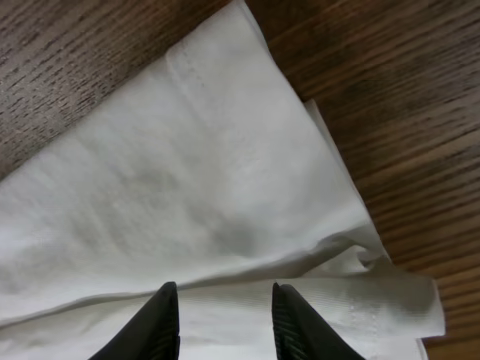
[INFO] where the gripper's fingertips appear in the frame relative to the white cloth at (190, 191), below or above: below
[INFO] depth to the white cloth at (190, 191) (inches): 5
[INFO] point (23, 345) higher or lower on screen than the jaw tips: lower
